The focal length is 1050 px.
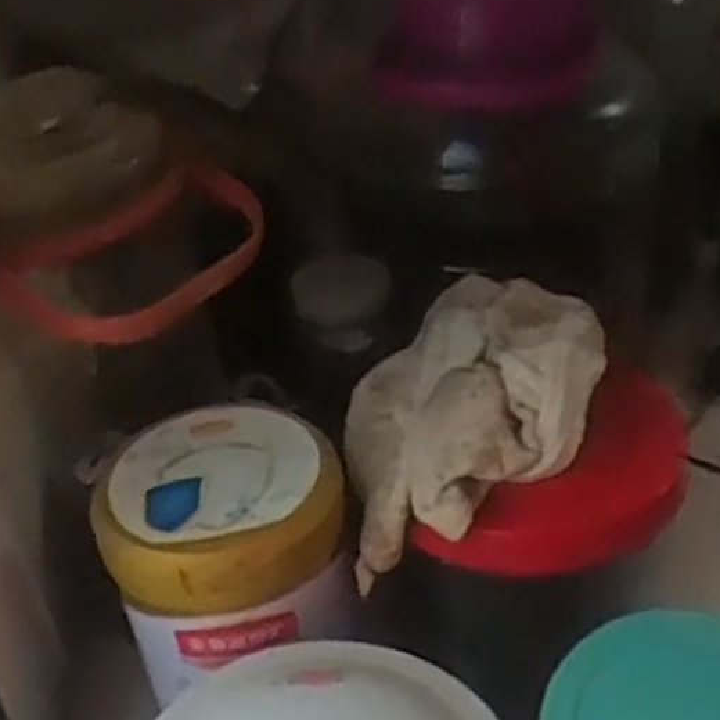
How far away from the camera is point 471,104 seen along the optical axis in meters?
0.615

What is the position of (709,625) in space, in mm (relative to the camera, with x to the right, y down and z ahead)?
(150, 114, 454)

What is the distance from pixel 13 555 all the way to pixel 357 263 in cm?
27.5

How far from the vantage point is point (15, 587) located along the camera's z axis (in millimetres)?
599

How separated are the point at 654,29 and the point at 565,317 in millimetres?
270

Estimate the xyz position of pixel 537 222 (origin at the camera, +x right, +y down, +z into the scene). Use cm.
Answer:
(10.9, -8.4, 64.6)

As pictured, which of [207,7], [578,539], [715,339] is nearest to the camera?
[578,539]

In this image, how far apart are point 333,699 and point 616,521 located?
0.173 meters

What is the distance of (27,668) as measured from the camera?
0.591 metres

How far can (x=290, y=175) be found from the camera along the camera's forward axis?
720mm

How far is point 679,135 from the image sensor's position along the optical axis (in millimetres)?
848

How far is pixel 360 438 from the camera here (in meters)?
0.580

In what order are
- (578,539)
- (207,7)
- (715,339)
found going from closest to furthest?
1. (578,539)
2. (207,7)
3. (715,339)

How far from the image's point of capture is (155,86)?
0.689 meters

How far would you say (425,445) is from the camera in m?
0.534

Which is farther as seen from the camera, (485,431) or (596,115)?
(596,115)

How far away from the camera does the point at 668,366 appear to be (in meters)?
0.800

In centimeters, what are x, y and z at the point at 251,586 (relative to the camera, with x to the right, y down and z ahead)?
(-5.2, 10.8, 50.1)

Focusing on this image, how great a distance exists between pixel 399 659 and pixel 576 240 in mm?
303

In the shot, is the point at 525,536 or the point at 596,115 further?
the point at 596,115

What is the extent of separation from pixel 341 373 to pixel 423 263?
0.286 feet

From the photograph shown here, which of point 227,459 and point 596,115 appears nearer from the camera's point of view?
point 227,459

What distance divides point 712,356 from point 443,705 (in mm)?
462
